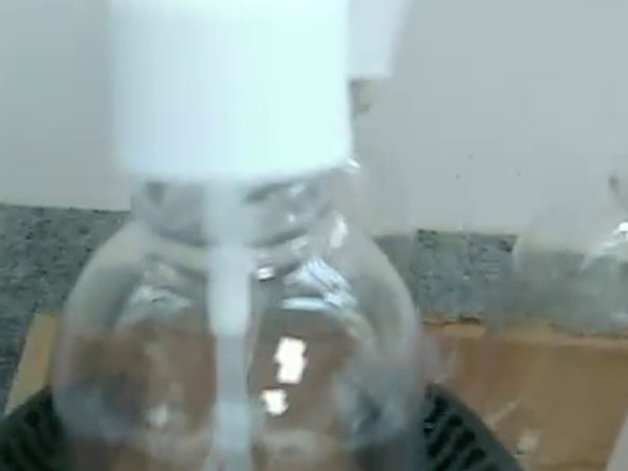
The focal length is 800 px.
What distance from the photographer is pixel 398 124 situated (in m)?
0.259

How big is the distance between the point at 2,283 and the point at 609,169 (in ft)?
0.641

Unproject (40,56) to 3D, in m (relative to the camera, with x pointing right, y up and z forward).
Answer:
(-0.084, 0.055, 0.240)

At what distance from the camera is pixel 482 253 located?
272mm

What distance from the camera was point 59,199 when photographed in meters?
0.271

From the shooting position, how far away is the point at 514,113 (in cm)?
25.9

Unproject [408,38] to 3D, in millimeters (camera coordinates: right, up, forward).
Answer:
(28, 59, 243)

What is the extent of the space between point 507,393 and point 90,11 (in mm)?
156

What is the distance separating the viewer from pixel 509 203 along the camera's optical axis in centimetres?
27.9

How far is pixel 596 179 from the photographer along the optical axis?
27.5 centimetres

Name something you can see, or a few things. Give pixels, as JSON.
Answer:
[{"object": "held bottle", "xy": [237, 333]}]

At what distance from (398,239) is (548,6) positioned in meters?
0.085

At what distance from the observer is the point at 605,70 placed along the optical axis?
252 millimetres

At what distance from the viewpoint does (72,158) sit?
10.28 inches
